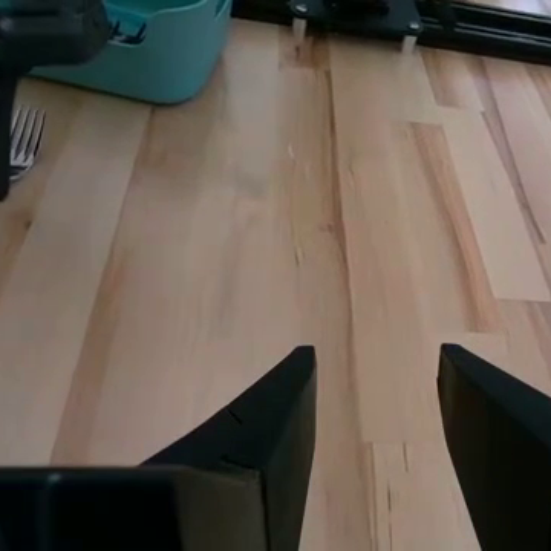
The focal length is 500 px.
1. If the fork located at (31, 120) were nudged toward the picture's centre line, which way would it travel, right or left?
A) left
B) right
B
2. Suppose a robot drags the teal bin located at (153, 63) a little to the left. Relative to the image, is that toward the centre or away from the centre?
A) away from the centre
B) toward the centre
A
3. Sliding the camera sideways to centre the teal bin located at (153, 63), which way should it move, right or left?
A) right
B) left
B
